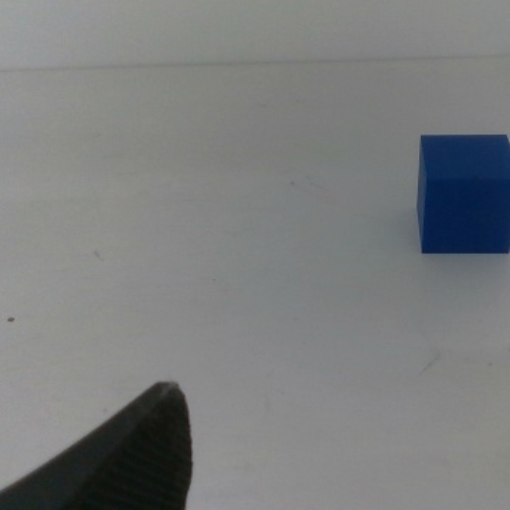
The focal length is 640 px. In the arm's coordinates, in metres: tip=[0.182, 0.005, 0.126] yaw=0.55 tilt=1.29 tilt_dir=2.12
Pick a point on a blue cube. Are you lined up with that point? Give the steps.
Blue cube: pixel (468, 191)
Going straight down, the gripper lands: below the picture
Error right in the picture: about 0.056 m
Error up in the picture: about 0.222 m
Picture right, in the arm's axes = (cos(yaw), sin(yaw)) = (cos(0.55), sin(0.55)) = (0.853, 0.523)
Picture up, in the arm's axes = (-sin(yaw), cos(yaw)) = (-0.523, 0.853)
Move = error right * picture right + error up * picture up = 0.056 * (0.853, 0.523) + 0.222 * (-0.523, 0.853) = (-0.068, 0.219) m
New position = tip + move = (0.182, 0.005) + (-0.068, 0.219) = (0.114, 0.224) m
Distance to move = sqrt((-0.068)^2 + 0.219^2) = 0.229 m
Lined up (within 0.02 m)? 0.229 >= 0.02, so no
